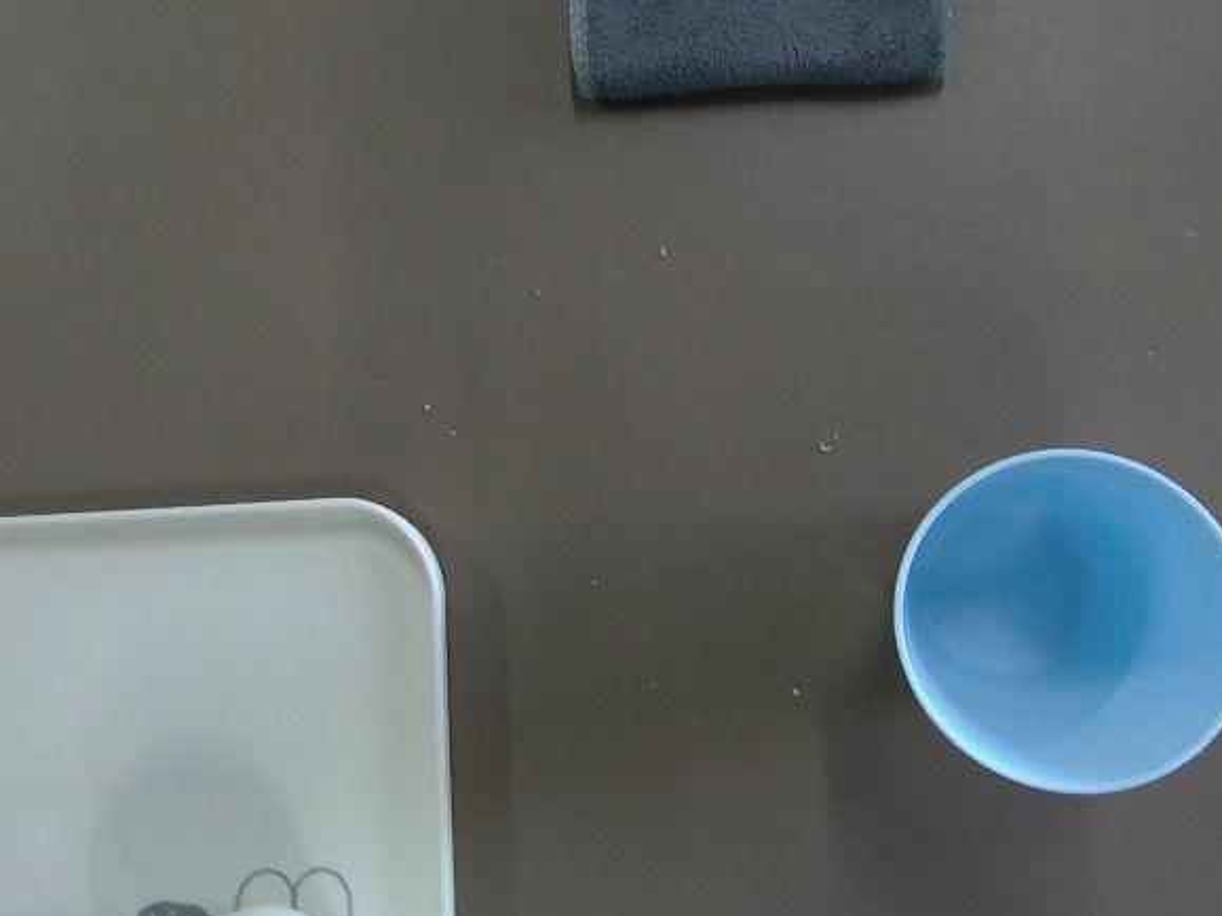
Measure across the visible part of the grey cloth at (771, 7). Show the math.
Physical size ≈ 12.0 cm
Edges: (573, 7), (946, 7)
Size in pixels = 946 - 573 = 373 px
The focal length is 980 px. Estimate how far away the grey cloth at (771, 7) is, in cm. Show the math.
Distance = focal length · physical size / size in pixels = 980 · 12.0 / 373 = 31.5 cm
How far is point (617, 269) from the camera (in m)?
0.33
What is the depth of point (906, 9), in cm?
30.9
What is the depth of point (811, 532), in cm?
31.1
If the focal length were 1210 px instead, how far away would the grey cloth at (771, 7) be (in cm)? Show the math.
Distance = focal length · physical size / size in pixels = 1210 · 12.0 / 373 = 38.9 cm
